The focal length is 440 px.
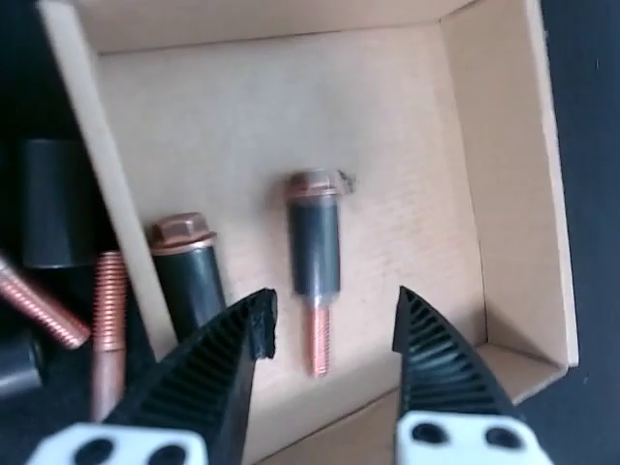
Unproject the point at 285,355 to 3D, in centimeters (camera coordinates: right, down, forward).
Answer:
(-1.4, 4.8, 17.1)

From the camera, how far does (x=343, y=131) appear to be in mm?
174

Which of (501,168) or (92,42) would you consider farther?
(501,168)

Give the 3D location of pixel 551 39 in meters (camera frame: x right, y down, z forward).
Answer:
(0.123, -0.103, 0.232)

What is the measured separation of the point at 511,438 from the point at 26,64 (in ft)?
0.52

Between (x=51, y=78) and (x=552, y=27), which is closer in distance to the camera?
(x=51, y=78)

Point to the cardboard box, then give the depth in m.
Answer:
(513, 194), 0.189 m

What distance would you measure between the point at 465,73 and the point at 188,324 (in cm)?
15.2

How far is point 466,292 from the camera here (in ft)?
0.70

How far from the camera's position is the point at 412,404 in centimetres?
9.1

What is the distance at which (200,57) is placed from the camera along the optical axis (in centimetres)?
14.7

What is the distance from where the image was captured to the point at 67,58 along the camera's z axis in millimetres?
97

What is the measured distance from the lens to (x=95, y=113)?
3.94 inches

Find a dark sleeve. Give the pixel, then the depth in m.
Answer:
(315, 243), 0.152 m

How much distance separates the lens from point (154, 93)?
14.2cm

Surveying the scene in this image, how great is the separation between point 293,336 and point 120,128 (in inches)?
3.80

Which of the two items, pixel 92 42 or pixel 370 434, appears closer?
pixel 92 42

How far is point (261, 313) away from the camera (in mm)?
114

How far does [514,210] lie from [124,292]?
0.521 ft
